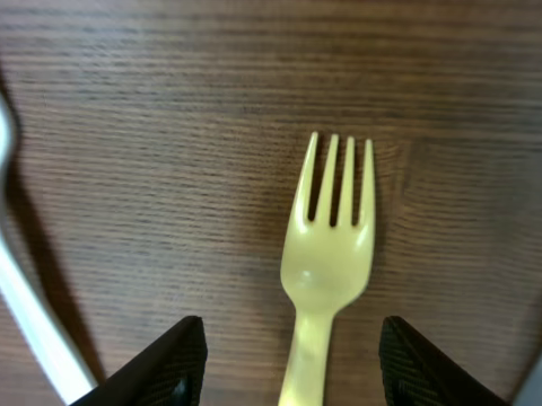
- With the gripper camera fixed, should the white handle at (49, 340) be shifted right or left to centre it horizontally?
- right
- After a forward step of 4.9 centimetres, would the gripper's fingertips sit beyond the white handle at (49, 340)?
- yes
